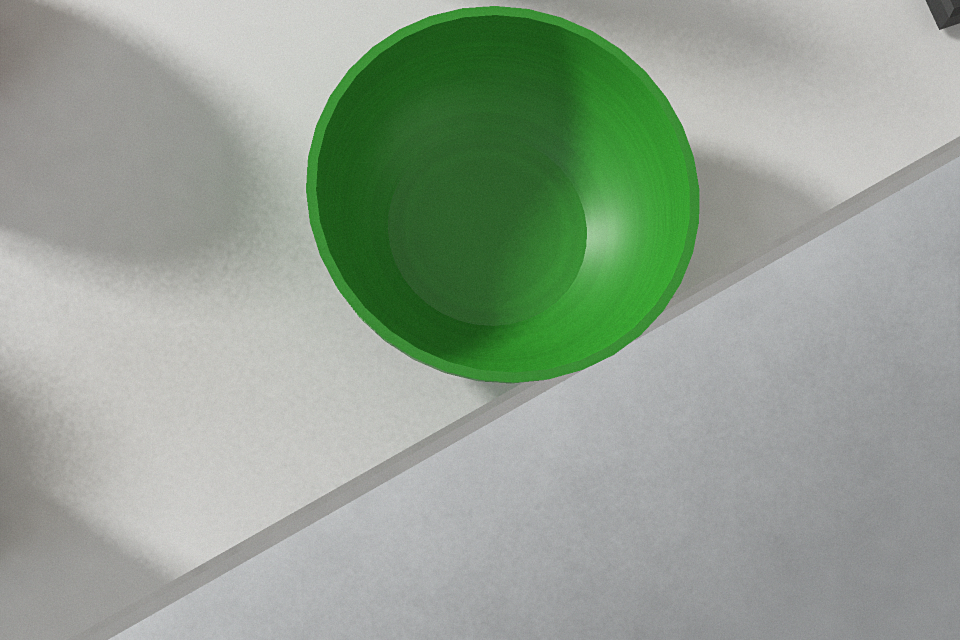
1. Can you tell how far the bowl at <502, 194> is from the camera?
27.7 inches or so.
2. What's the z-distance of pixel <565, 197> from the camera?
The camera is 27.8 inches from pixel <565, 197>.
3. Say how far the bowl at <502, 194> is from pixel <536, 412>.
Best guess: 26.9 inches.
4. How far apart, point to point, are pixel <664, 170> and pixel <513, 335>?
About 2.7 inches, straight-line.
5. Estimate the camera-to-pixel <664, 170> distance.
Depth: 27.0 inches.
